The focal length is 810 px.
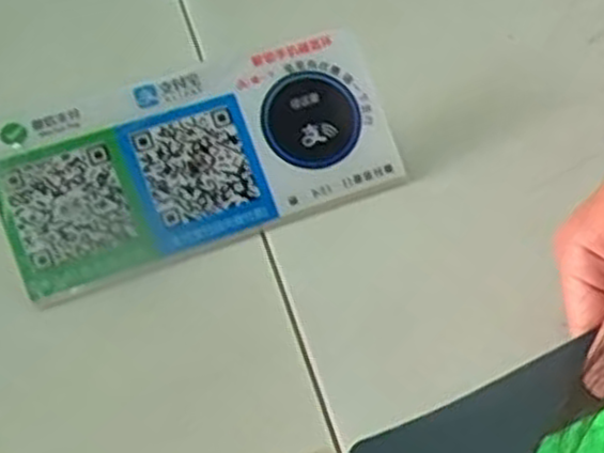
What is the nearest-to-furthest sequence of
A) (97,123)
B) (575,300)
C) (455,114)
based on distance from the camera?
(575,300) < (97,123) < (455,114)

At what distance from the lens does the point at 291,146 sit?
0.427 m

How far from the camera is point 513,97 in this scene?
1.678 ft

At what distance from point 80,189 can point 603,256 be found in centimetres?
25.2

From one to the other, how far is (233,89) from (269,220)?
0.071 meters

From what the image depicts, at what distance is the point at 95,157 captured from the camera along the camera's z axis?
0.414 meters

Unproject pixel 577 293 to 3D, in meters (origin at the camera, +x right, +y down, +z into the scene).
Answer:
(0.107, 0.026, 0.305)

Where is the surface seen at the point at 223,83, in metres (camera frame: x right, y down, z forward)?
(-0.039, -0.074, 0.427)

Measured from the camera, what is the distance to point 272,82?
0.431m

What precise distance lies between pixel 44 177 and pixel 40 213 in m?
0.017

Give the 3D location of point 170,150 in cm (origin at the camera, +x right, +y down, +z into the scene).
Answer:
(-6.5, -3.9, 42.0)

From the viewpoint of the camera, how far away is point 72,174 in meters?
0.413

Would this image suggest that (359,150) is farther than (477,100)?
No

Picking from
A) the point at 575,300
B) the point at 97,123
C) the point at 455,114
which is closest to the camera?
the point at 575,300

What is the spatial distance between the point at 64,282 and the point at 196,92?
0.375 feet

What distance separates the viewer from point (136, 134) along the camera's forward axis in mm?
417

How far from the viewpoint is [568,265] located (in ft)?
1.016

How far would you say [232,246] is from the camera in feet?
1.372

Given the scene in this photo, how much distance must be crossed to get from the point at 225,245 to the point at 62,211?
7.9cm

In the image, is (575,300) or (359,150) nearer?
(575,300)

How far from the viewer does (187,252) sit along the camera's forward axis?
0.413m

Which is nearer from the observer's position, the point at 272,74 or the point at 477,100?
the point at 272,74

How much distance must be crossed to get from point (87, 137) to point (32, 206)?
42 millimetres
